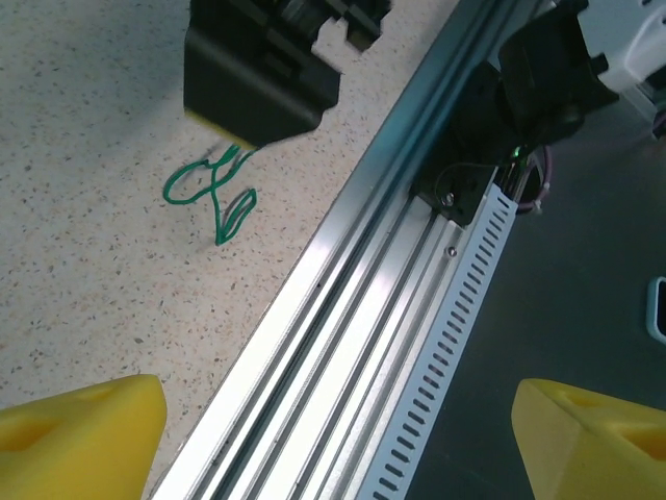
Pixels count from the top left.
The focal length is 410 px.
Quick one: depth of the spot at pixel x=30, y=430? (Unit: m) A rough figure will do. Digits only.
0.07
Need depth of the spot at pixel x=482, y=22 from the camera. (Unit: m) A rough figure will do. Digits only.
0.48
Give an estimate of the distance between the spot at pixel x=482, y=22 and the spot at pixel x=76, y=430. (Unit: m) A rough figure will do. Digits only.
0.56
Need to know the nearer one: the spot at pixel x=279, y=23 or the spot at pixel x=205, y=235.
spot at pixel x=279, y=23
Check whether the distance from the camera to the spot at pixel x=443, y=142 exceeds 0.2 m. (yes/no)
Yes.
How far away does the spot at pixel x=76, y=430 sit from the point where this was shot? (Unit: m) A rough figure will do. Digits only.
0.07
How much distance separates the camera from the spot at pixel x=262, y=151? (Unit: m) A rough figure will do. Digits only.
0.34
